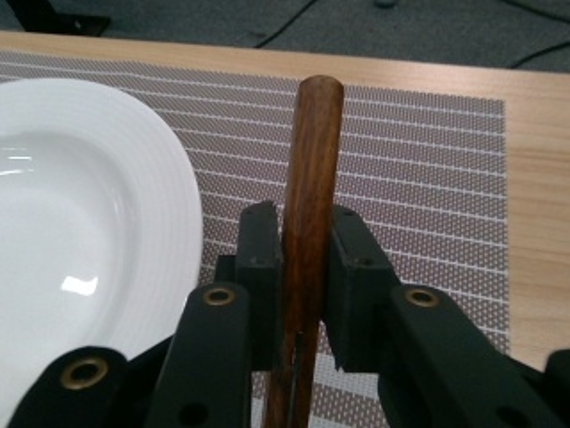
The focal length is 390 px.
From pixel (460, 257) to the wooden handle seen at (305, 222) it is 4.4 inches.
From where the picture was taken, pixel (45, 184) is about 7.8 inches away.
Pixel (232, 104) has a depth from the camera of 9.0 inches.
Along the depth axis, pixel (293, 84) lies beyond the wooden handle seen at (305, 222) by 5.8 inches.
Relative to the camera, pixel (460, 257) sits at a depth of 6.7 inches.
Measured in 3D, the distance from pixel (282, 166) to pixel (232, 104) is 2.2 inches.
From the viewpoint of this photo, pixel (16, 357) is 6.2 inches away.
